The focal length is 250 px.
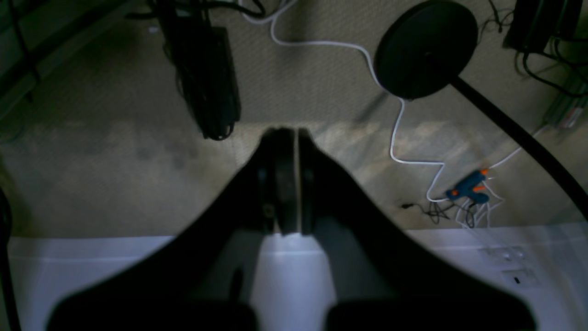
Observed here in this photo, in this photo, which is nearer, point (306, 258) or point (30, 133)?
point (30, 133)

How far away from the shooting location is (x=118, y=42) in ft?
1.680

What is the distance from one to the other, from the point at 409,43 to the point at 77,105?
78.5 centimetres

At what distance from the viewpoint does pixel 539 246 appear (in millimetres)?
1174

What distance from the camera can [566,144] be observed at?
33.71 inches

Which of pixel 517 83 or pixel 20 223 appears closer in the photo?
pixel 517 83

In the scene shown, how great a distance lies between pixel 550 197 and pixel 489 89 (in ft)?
2.683

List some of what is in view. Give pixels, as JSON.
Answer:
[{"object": "white cable", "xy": [392, 139]}]

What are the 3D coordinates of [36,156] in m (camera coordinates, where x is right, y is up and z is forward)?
(-0.731, 0.025, 0.702)

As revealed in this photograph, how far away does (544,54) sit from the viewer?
606 millimetres

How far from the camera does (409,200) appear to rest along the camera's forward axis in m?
1.020

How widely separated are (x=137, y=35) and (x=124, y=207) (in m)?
0.639

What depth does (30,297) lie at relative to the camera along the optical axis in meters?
0.865

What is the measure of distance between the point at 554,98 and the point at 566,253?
91.7 cm

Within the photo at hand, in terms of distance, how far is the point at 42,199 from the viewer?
828 millimetres

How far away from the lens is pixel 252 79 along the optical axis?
1.952ft

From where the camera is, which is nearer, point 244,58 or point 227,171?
point 244,58

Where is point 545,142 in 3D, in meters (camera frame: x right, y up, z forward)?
(0.849, 0.079, 0.838)
